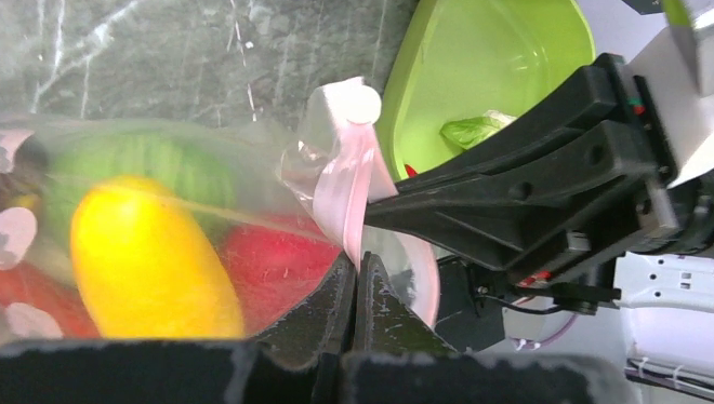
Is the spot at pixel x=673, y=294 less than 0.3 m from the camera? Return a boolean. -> false
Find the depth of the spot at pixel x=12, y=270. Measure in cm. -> 30.3 cm
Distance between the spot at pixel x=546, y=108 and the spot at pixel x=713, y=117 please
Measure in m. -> 0.060 m
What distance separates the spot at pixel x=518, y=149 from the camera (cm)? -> 19.7 cm
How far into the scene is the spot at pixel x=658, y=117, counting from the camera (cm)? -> 17.2 cm
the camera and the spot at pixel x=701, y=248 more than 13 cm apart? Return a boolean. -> true
